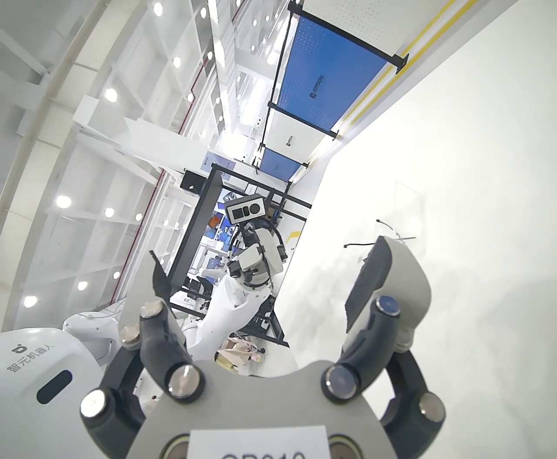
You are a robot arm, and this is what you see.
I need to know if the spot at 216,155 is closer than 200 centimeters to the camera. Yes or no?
no
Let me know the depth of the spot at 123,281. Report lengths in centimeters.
479.4 centimeters
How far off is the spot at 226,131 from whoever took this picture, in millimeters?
5648 millimeters
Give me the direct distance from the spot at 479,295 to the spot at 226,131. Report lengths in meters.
6.221 meters
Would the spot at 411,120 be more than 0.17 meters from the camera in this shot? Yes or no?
yes
